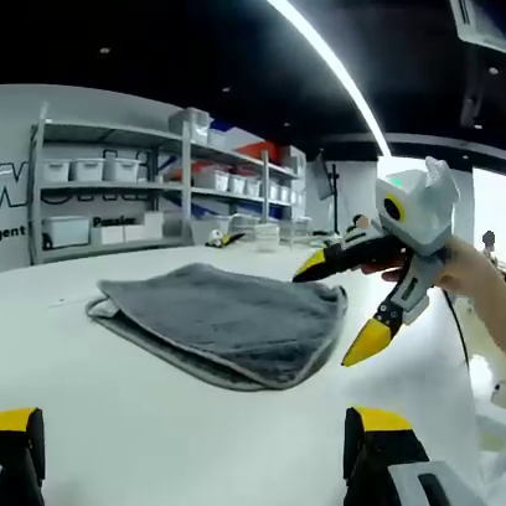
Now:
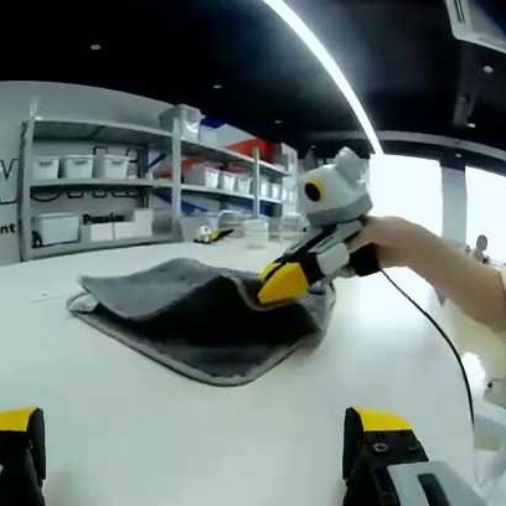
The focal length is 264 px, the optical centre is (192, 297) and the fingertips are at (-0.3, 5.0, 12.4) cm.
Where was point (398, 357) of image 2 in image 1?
[407, 361]
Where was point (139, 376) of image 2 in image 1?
[152, 380]
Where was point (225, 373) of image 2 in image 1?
[240, 379]
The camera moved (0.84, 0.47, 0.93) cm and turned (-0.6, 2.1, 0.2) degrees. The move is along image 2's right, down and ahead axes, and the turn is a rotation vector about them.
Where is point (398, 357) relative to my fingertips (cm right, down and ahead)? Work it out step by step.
In image 1: (407, 361)
Lens distortion: too large to triangulate
Depth by eye ≈ 21.6 cm
Right of the camera ≈ 22.4 cm
Down from the camera ≈ 6.5 cm
Offset = (right, down, depth) - fingertips = (22.4, 6.5, 21.6) - (-0.3, 5.0, 12.4) = (22.7, 1.5, 9.2) cm
Between the fingers? no
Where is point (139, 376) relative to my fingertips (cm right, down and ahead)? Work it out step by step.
In image 1: (152, 380)
Lens distortion: too large to triangulate
Depth by eye ≈ 21.1 cm
Right of the camera ≈ -4.4 cm
Down from the camera ≈ 6.6 cm
Offset = (right, down, depth) - fingertips = (-4.4, 6.6, 21.1) - (-0.3, 5.0, 12.4) = (-4.1, 1.6, 8.7) cm
Between the fingers? no
